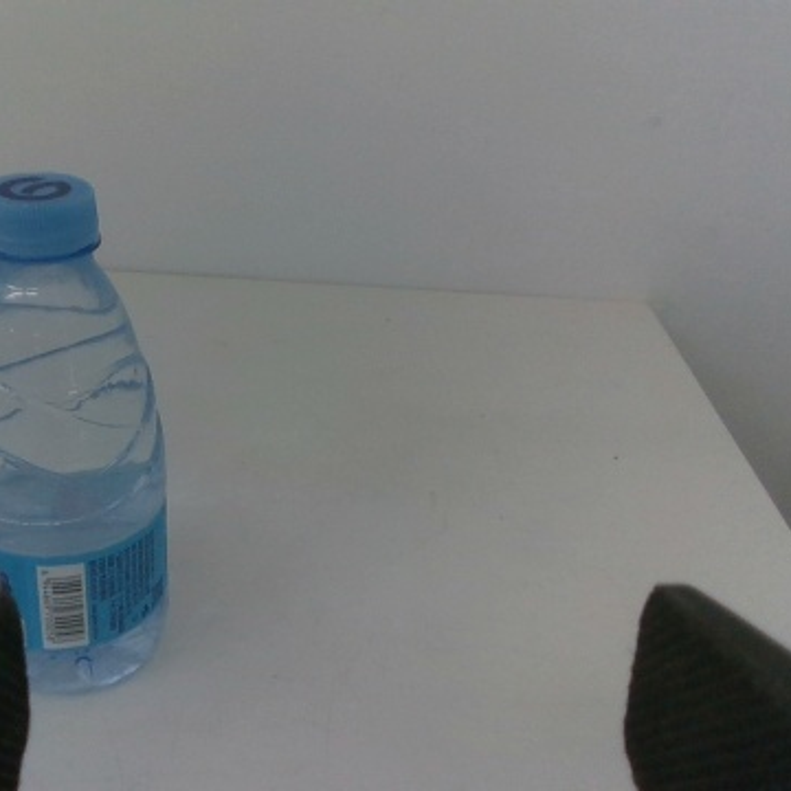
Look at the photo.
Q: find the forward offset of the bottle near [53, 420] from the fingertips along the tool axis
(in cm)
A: around 16.4 cm
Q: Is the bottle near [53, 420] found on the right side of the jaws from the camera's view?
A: no
